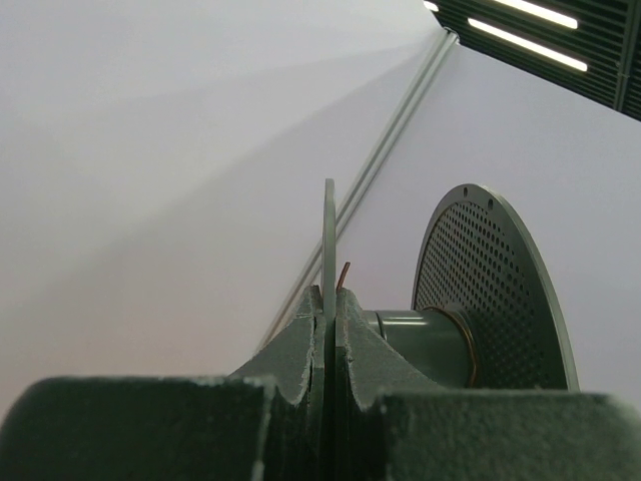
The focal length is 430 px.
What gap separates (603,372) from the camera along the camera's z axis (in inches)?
28.76

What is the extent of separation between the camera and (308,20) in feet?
2.006

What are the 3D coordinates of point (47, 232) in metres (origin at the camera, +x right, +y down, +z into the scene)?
(-0.313, -0.009, 0.504)

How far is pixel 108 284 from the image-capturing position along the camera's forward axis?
2.007 feet

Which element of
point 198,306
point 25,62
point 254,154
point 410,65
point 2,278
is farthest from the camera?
point 410,65

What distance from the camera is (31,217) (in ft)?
1.579

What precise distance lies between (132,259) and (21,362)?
0.191 m

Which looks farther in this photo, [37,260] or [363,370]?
[37,260]

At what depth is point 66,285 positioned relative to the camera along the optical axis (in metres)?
0.562

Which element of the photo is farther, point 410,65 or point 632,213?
point 410,65

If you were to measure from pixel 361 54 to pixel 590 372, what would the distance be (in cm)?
68.2

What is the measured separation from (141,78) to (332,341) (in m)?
0.484

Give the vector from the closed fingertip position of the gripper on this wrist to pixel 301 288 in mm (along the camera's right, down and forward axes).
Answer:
(-47, 94, 880)

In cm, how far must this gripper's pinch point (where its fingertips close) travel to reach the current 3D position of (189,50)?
46.3

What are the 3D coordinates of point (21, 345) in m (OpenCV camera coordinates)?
(-0.383, 0.134, 0.561)

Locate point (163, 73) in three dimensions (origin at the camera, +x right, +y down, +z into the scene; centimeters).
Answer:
(-18.0, -19.2, 50.4)

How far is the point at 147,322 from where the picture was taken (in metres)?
0.718

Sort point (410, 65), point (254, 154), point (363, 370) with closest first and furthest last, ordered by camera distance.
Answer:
point (363, 370)
point (254, 154)
point (410, 65)

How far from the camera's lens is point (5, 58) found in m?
0.389

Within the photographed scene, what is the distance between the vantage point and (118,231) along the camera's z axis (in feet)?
1.892

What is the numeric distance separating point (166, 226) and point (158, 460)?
640 mm

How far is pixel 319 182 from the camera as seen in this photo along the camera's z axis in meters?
0.861

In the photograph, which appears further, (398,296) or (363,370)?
(398,296)

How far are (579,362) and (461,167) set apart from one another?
42.1cm

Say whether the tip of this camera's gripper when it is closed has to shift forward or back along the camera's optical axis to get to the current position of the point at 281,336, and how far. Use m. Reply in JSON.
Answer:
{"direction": "back", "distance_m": 0.051}

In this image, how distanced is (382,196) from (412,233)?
107mm

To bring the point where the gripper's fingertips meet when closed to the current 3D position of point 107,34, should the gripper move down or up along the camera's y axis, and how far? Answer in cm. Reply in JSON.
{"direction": "up", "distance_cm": 22.6}
